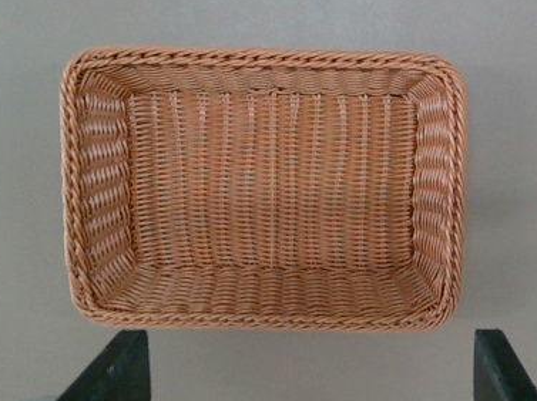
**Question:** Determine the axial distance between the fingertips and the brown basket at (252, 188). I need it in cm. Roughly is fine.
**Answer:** Estimated 36 centimeters.

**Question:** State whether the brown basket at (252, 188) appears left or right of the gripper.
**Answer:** From what I can see, left.

